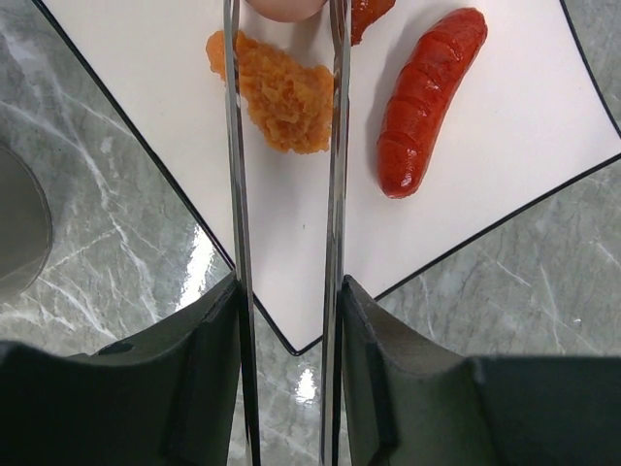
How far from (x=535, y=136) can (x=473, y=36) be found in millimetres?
67

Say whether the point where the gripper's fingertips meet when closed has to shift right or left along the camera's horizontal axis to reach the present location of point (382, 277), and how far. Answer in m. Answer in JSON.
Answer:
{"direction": "right", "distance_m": 0.048}

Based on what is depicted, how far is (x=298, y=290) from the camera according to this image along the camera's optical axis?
210 mm

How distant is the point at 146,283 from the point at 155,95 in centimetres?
10.5

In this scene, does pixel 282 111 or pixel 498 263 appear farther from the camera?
pixel 498 263

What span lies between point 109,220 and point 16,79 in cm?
8.1

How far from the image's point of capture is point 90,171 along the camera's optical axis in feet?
0.661

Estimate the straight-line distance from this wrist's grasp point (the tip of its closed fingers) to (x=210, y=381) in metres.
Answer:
0.067

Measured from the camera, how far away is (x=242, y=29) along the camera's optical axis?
0.585ft

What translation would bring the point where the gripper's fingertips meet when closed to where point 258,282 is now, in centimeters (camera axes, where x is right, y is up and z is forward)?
(-2.2, -0.8, 5.7)

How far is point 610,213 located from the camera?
240mm

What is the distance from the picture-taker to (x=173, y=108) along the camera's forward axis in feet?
0.602

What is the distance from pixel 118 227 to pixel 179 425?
0.554ft

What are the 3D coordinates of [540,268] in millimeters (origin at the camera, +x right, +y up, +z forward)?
(150, -21, 244)

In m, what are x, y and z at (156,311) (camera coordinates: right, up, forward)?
(-0.091, -0.045, 0.225)

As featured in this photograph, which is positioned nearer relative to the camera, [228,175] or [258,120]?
[258,120]

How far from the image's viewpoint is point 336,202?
0.205 meters

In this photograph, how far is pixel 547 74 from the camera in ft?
0.647

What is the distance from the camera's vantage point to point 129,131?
19.9 cm

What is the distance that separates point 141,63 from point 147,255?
101mm

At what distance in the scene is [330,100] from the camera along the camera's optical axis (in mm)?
180

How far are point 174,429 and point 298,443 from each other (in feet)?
0.727

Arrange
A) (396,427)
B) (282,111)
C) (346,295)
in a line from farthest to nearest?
(282,111)
(346,295)
(396,427)

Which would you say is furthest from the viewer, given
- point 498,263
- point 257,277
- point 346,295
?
point 498,263

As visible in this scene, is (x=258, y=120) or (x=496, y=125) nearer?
(x=258, y=120)

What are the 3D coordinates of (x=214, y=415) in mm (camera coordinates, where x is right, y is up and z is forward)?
(-23, -43, 91)

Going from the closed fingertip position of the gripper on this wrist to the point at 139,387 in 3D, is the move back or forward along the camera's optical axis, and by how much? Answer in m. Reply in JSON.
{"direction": "back", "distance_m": 0.098}
